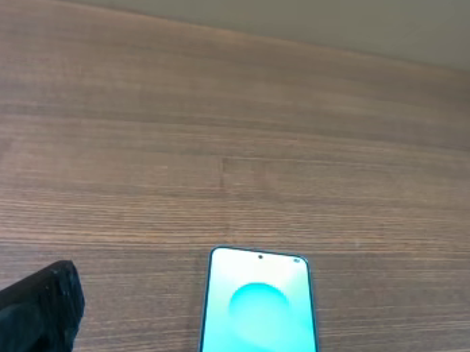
Input: Does the phone lie left or right of the jaws?
Output: Left
Input: Seen from my wrist camera, is the phone above or below my line, and how far? In centimetres, please.
Output: Down by 14.8 cm
Input: What's the approach-axis offset to the phone from the fingertips? In centimetres, please.
Output: 10.4 cm
